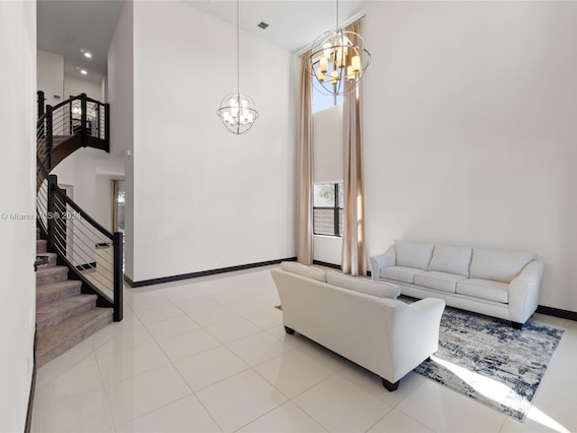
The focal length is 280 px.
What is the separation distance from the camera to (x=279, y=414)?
206 cm

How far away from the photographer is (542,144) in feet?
13.7

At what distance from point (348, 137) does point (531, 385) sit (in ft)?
16.8

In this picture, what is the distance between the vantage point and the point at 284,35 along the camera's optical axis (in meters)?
6.87

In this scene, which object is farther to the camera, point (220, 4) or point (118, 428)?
point (220, 4)

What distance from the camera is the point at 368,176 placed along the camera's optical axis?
624cm

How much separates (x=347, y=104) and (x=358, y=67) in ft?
9.14

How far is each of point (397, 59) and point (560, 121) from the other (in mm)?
2942

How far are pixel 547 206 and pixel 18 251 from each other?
5.86 meters

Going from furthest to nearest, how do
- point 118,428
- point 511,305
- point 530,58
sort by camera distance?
1. point 530,58
2. point 511,305
3. point 118,428

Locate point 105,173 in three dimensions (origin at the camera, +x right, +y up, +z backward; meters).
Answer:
(-6.26, 1.47, -9.23)

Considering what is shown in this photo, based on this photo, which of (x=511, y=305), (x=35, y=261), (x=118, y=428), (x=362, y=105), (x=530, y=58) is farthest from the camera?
(x=362, y=105)

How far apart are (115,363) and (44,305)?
142cm

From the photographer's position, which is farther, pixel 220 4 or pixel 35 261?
pixel 220 4

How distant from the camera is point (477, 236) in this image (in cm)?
473

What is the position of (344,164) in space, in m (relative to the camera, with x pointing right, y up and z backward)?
(1.27, 1.20, -6.45)

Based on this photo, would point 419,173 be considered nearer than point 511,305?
No

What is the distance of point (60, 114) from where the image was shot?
7.66m

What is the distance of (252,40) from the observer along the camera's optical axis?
6777 mm

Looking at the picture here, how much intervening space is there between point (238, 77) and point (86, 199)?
5359mm

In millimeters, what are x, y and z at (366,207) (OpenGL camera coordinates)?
(1706, 193, -6277)

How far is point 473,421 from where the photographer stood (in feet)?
6.76

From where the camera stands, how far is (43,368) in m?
2.50
